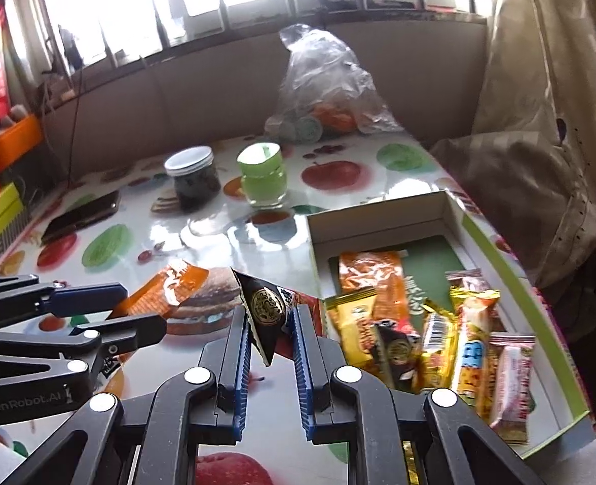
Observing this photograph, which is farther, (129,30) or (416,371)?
(129,30)

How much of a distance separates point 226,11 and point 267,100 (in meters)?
0.217

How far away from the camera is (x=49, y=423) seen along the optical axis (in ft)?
0.566

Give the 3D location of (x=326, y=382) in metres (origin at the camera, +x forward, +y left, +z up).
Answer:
(0.075, -0.008, -0.036)

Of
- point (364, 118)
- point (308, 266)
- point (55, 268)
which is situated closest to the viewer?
point (308, 266)

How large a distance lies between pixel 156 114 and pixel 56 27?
39.2 cm

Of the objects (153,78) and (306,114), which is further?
(153,78)

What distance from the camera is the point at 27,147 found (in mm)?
509

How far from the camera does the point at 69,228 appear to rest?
1.376 ft

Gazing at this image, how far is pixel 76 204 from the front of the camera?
1.667ft

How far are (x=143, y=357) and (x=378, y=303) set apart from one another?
0.197 m

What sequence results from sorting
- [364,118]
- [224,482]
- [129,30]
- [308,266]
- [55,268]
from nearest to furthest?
[224,482]
[308,266]
[55,268]
[364,118]
[129,30]

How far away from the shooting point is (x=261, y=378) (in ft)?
0.682

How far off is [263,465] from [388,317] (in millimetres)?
131

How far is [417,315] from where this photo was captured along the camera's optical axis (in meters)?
0.225

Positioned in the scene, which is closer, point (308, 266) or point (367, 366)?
point (367, 366)

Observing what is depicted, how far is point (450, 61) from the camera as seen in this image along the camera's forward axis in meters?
0.545

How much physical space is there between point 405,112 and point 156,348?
0.642 m

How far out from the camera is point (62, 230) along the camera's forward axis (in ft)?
1.367

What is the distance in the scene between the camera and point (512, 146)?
46.8 centimetres

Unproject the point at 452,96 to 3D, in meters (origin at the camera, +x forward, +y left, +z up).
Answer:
(0.588, -0.357, 0.323)

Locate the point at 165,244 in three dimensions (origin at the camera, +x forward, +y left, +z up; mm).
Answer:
(351, 158, -3)

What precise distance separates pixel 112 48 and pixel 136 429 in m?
0.764
